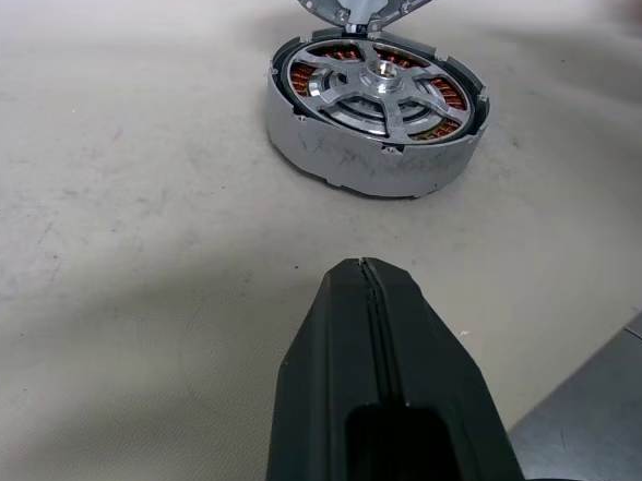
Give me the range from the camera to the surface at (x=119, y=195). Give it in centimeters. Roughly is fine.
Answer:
14 centimeters
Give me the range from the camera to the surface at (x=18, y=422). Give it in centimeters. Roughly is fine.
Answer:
9 centimeters
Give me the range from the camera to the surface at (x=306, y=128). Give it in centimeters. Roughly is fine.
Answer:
15 centimeters
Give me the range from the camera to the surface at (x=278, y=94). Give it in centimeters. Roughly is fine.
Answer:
15 centimeters
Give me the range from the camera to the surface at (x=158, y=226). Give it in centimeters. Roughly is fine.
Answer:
13 centimeters
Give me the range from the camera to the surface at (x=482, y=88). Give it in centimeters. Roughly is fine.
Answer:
17 centimeters
